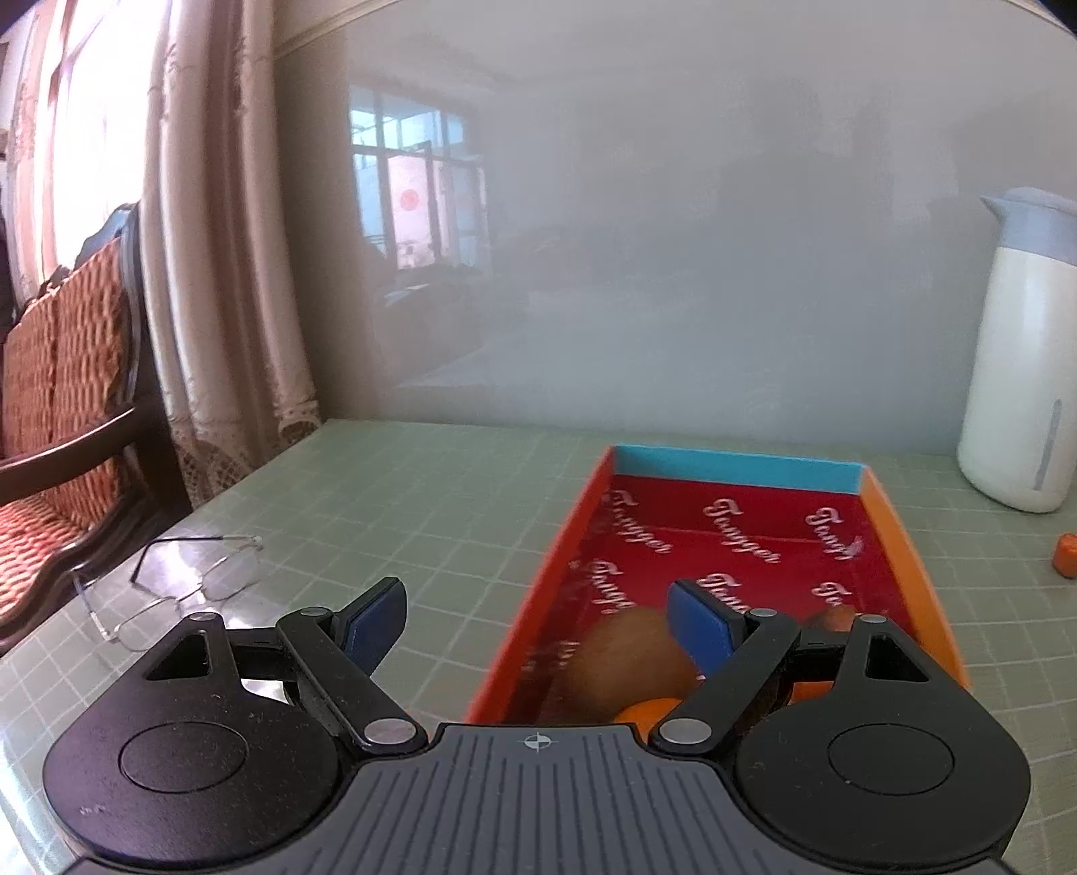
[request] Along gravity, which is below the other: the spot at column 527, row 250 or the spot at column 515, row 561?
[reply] The spot at column 515, row 561
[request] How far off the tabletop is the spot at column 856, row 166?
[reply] 10.4 inches
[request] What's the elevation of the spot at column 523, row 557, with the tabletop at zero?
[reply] 0.0 inches
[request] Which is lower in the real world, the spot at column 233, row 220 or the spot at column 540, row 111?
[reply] The spot at column 233, row 220
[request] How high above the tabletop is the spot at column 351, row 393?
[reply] 0.7 inches
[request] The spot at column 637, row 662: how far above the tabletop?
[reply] 1.6 inches
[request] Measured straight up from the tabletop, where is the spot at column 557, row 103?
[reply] 12.8 inches
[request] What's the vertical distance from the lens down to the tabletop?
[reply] 7.1 inches
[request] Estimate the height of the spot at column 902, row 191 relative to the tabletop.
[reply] 9.7 inches
